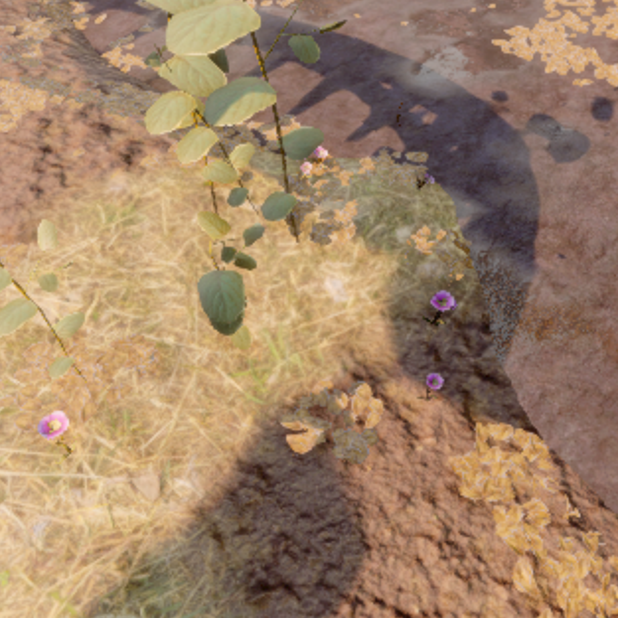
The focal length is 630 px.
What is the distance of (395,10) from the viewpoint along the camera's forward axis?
8.12 meters

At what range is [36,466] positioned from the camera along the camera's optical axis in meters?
4.55

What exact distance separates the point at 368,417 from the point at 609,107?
4603mm

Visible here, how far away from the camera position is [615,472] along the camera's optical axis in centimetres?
431

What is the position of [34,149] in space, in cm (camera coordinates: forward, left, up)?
(648, 254, 157)

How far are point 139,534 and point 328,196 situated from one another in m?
3.23

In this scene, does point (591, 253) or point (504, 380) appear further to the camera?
point (591, 253)

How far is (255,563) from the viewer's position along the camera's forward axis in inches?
164

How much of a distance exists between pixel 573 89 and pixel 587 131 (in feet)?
2.49

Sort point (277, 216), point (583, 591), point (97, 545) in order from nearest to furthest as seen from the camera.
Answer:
1. point (583, 591)
2. point (97, 545)
3. point (277, 216)

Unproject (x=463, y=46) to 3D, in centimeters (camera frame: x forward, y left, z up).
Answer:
(748, -196, 334)

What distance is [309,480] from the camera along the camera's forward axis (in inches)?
177

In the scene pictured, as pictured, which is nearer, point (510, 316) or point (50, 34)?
point (510, 316)

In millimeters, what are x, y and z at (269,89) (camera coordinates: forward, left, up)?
(4226, 243, 1486)

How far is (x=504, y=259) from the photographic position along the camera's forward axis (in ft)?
18.0

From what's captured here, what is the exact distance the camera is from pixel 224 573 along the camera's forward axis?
4123 mm

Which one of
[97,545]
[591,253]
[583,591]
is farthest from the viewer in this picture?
[591,253]

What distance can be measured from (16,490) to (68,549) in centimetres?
55

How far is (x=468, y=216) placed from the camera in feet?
19.2

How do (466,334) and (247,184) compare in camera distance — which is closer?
(466,334)

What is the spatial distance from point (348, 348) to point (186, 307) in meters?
1.35

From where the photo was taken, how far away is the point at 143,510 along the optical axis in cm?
434

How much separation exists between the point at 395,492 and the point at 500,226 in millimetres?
2700
